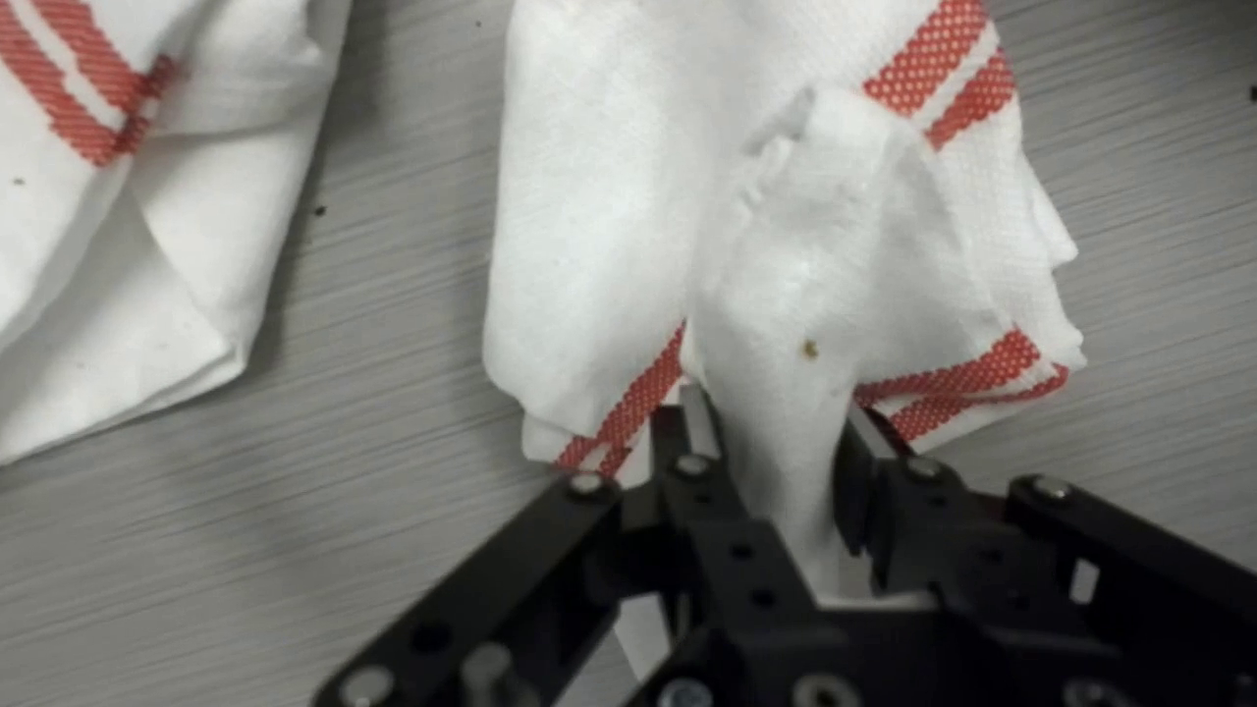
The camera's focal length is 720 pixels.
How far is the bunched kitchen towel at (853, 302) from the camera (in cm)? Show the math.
Physical span: about 12.4 cm
Opposite edges: (487, 302), (1061, 302)
Span in pixels = 1061 - 487 = 574 px
Distance = focal length * physical span / span in pixels = 720 * 12.4 / 574 = 15.6 cm
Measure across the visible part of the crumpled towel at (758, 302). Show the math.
Physical span: about 12.4 cm
Opposite edges: (487, 302), (1061, 302)
Span in pixels = 1061 - 487 = 574 px
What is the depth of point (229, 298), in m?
0.172
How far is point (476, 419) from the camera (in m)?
0.194
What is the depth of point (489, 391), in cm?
19.2
